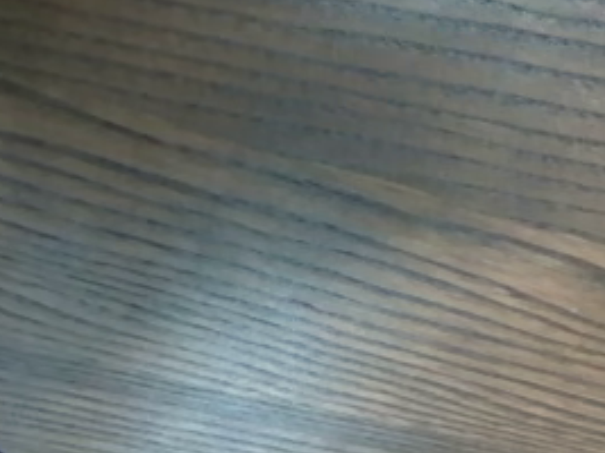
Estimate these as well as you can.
depth reading for pixel (205, 359): 20.3 cm
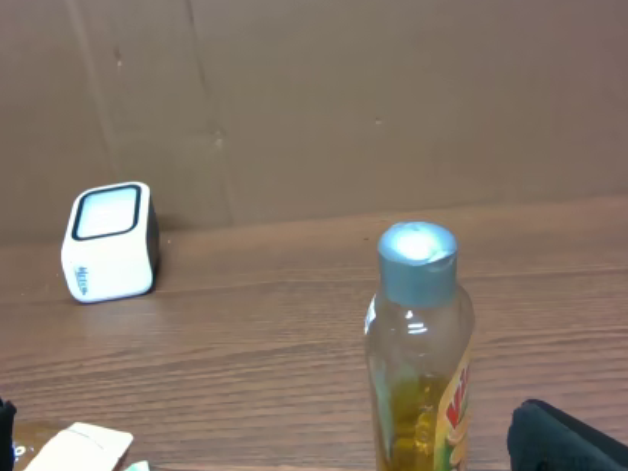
depth reading for pixel (205, 387): 37.3 cm
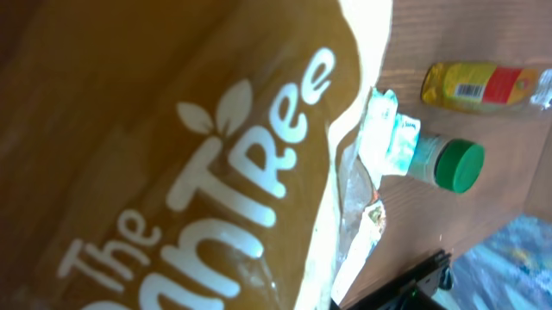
depth reading for pixel (445, 38): 37.4 cm
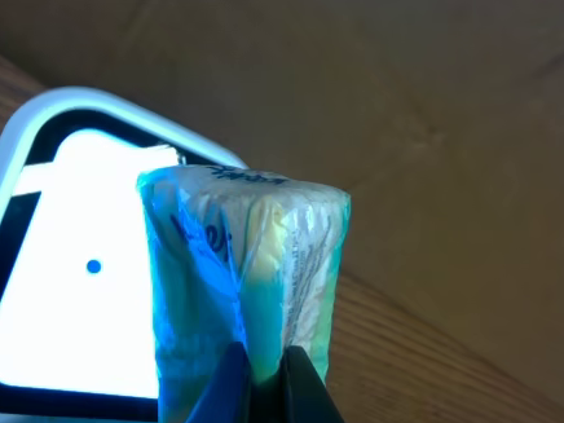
depth reading for pixel (48, 237): 11.4 cm
